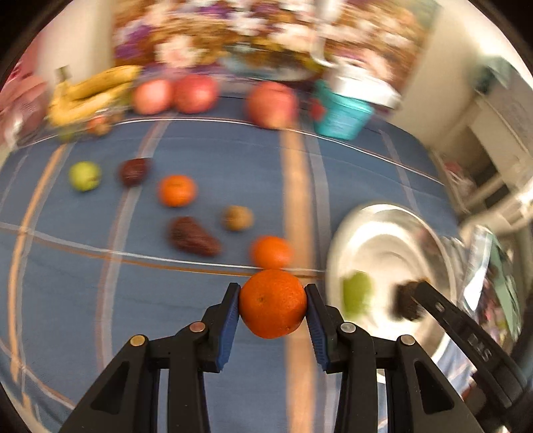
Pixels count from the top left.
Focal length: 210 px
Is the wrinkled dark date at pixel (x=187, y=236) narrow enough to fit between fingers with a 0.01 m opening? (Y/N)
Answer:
N
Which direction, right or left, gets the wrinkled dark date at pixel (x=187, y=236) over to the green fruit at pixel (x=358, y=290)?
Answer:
right
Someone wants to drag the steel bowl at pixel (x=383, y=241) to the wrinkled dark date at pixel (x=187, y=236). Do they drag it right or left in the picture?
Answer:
left
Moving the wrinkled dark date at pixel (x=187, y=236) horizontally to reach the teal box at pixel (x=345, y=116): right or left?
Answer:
right
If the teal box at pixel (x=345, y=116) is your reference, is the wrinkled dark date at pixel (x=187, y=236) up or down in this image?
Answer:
down
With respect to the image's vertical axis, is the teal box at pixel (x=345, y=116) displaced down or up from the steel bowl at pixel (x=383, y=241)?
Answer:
up
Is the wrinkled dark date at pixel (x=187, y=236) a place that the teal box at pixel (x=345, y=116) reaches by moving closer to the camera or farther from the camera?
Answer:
closer
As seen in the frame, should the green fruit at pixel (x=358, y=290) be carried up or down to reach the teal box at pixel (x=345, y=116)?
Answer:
up
